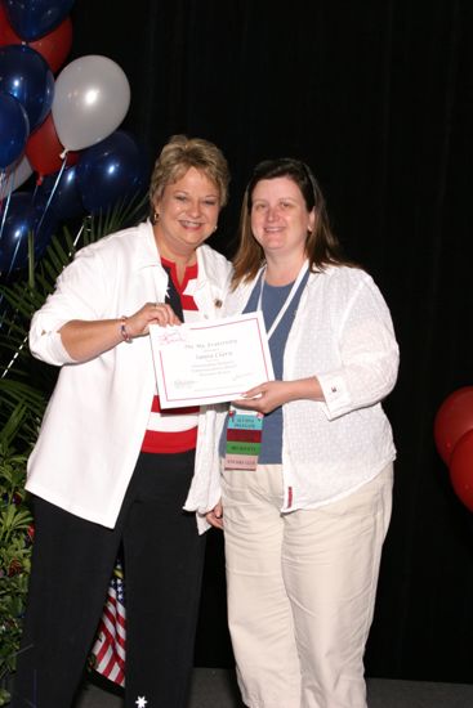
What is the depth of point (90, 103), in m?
3.27
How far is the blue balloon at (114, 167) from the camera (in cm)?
331.2
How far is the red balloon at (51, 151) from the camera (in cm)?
336.5
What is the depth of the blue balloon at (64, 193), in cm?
341.0
